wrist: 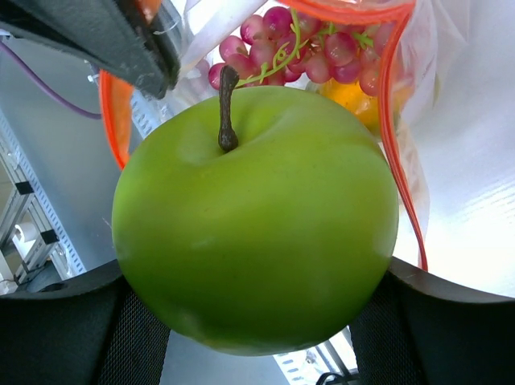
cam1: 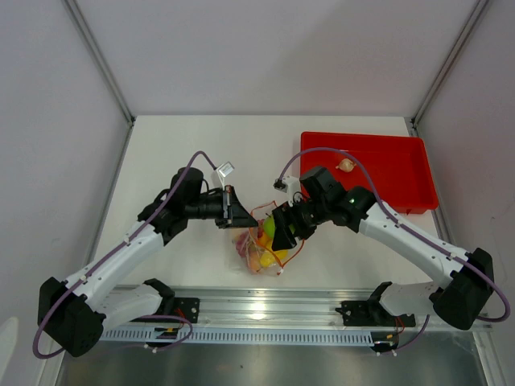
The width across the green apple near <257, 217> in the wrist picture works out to 0.082 m.
